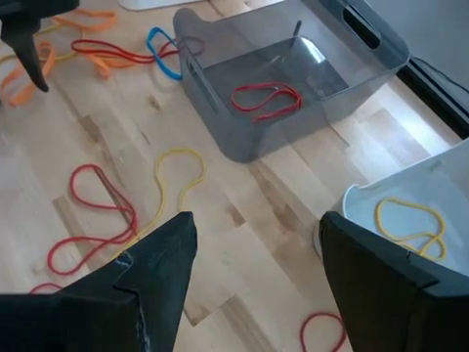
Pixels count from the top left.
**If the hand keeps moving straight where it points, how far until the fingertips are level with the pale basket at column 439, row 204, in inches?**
It's 7.7 in.

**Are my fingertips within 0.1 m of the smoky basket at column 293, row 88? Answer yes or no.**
No

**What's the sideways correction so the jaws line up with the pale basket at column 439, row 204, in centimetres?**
Approximately 20.0 cm right.

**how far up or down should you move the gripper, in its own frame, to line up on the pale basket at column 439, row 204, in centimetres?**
It's 8.8 cm down in the gripper's frame.

